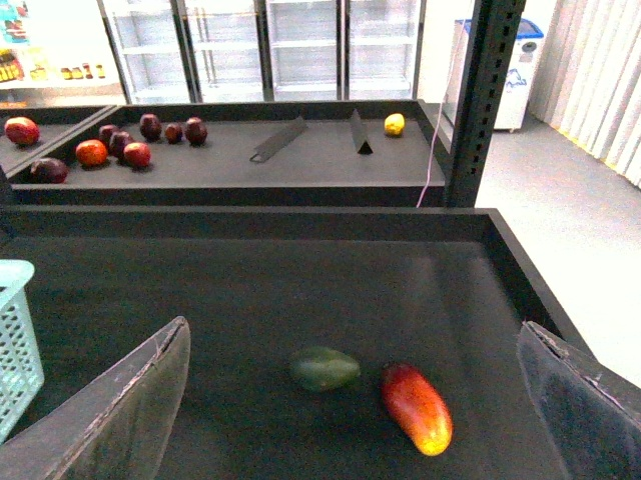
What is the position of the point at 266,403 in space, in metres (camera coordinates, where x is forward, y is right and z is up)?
(0.527, -0.071, -0.211)

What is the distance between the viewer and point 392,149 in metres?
1.259

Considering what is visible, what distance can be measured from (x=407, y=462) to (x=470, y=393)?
0.448 ft

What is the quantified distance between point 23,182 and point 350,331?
103.5cm

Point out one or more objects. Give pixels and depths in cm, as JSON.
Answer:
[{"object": "dark post", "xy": [480, 100], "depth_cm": 70.8}]

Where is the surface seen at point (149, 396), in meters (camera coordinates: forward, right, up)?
(0.079, -0.034, -0.030)

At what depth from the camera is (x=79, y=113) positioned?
159.9 centimetres

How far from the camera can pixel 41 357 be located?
590mm

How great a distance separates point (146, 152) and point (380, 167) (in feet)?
2.318

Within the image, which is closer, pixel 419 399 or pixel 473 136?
pixel 419 399

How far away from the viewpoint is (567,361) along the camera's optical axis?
0.082 metres

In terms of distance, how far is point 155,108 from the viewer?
154.0 centimetres

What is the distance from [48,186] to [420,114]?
1176 mm

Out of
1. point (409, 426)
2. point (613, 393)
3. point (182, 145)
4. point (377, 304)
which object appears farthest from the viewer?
point (182, 145)

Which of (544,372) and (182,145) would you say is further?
(182,145)

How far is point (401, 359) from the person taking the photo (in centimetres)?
58.3

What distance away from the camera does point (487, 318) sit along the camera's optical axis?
66.2 cm

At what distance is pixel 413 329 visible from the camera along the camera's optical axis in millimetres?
639
